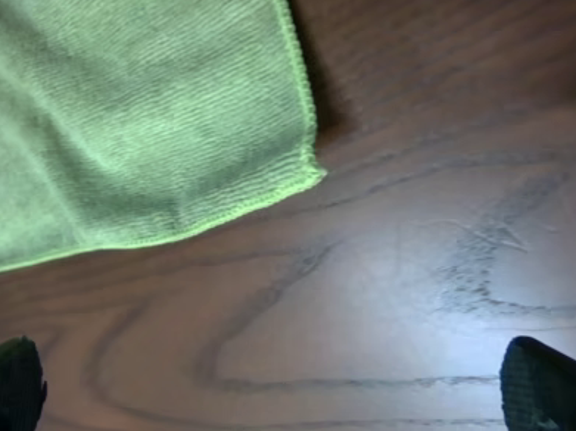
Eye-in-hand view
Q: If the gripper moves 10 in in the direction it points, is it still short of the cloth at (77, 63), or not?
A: No.
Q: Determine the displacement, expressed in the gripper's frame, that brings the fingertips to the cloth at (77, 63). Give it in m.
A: 0.084 m to the left, 0.038 m up and 0.146 m forward.
